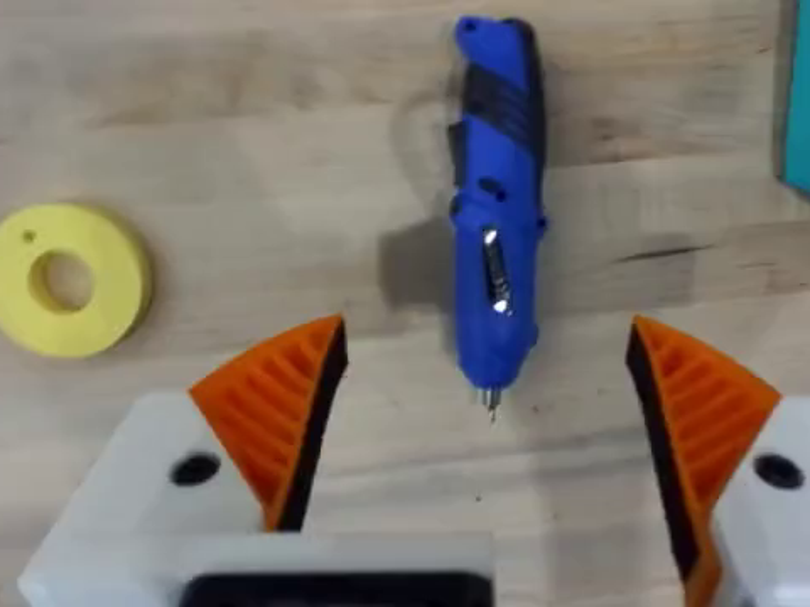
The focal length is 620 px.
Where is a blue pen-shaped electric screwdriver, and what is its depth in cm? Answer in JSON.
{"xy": [498, 132], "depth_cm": 33.5}
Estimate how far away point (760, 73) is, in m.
0.374
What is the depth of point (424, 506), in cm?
41.4
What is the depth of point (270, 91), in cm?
35.9
